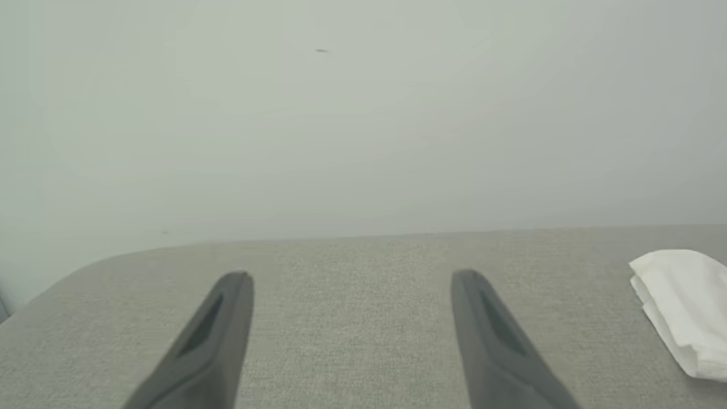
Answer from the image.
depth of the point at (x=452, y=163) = 26 in
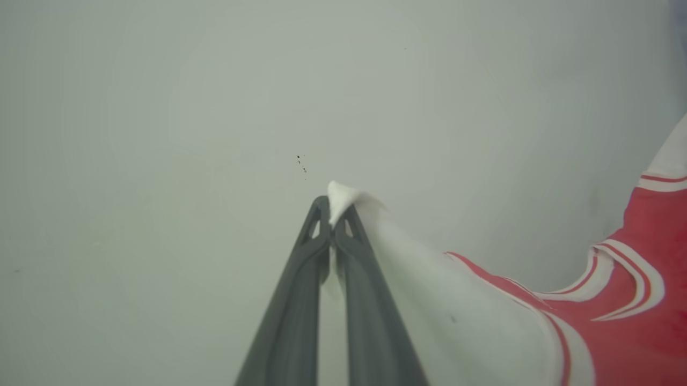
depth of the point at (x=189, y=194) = 19 in
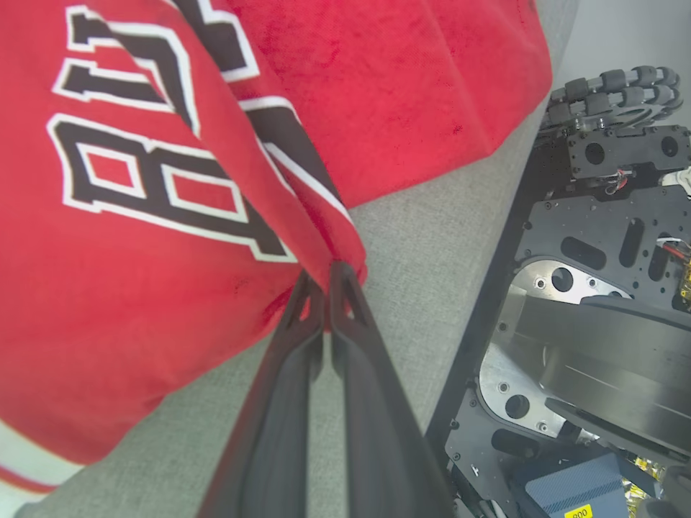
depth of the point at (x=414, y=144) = 6 in
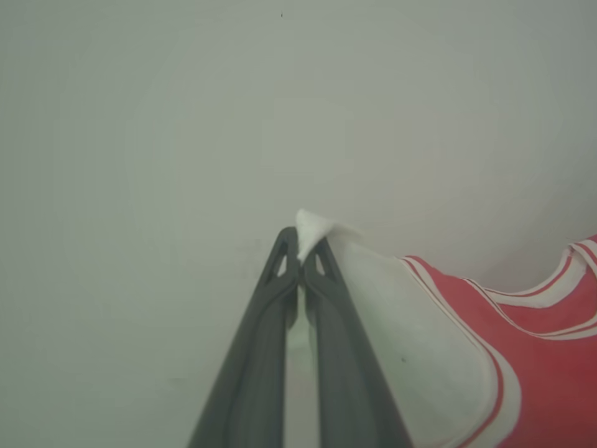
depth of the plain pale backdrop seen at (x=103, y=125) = 11 in
